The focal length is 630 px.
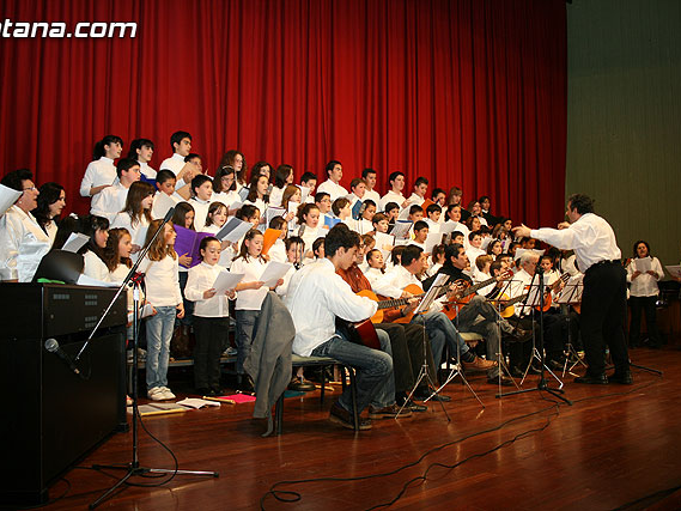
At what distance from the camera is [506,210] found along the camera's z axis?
1201 cm

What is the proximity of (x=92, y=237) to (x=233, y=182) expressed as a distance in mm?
2261

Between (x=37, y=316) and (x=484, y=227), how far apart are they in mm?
7488

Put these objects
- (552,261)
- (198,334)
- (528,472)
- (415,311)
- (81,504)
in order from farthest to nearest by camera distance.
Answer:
(552,261), (198,334), (415,311), (528,472), (81,504)

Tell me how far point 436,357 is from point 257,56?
5.10 meters

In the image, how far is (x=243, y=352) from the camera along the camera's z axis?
18.2 ft

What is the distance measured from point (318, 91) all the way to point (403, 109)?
1812mm

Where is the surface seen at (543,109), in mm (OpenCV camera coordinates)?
(4118, -2956, 12802)

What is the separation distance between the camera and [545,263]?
7.31 m

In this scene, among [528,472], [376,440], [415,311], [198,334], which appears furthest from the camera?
[198,334]

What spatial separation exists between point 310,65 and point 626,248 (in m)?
7.51

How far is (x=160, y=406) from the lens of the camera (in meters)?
4.69

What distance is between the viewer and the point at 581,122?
13.3 metres

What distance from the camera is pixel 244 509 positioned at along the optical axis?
2.56 m

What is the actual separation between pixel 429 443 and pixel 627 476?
3.53ft

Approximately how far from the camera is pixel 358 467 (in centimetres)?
317

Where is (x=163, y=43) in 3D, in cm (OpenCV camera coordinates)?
(-218, -260, 772)

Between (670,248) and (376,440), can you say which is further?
(670,248)

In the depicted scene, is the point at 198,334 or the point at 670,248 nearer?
the point at 198,334

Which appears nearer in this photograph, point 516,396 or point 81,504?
point 81,504

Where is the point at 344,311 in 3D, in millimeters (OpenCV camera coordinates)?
(23, 355, 3975)

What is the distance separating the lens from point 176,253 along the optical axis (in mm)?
5389

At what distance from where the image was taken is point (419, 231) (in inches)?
293
